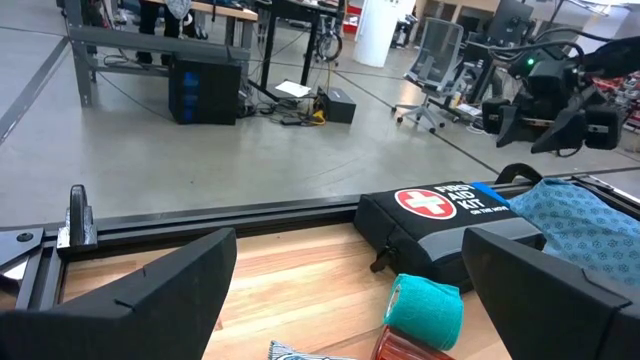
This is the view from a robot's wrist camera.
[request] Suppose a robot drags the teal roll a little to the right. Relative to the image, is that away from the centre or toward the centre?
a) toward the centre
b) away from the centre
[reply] b) away from the centre
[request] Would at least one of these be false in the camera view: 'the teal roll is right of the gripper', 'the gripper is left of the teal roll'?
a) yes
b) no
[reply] b) no
